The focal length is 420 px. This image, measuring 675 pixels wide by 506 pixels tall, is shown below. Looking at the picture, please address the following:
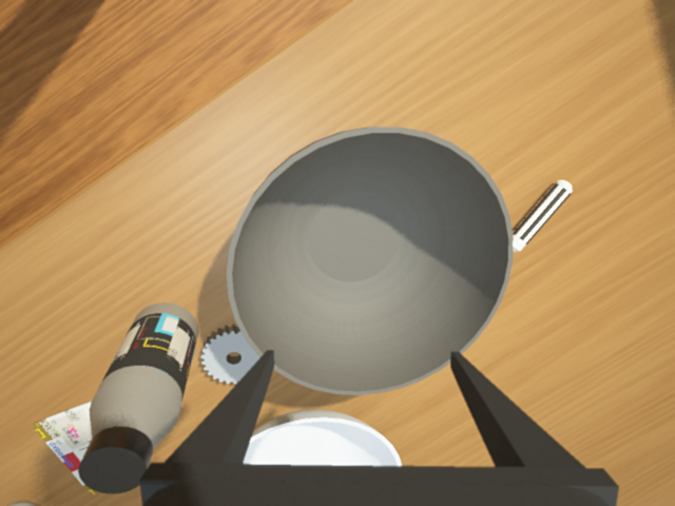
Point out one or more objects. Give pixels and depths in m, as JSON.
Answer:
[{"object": "bowl", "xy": [369, 259], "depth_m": 0.315}, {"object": "gear", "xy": [220, 355], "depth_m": 0.318}, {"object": "screwdriver", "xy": [540, 213], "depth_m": 0.315}, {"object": "bottle", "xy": [138, 397], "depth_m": 0.222}]

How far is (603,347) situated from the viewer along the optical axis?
15.50 inches

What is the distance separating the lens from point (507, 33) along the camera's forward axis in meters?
0.275

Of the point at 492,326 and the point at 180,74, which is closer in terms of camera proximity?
the point at 492,326

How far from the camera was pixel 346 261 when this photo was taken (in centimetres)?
31.3

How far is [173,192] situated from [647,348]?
44.0 cm

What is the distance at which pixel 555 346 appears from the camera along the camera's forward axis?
1.258ft

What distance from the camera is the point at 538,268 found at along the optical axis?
348 mm

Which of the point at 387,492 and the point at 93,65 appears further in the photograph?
the point at 93,65

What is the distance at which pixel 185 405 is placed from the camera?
0.341 m

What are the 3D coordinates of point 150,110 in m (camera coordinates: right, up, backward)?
(-0.431, 0.329, -0.978)

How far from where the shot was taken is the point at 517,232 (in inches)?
12.63

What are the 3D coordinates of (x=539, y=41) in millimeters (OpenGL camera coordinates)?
(133, 139, -280)

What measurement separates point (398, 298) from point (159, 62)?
0.892 meters

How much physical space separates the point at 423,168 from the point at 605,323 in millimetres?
247

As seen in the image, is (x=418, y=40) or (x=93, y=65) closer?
(x=418, y=40)

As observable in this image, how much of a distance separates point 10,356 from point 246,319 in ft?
0.617

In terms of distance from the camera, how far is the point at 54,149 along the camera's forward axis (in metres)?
0.975
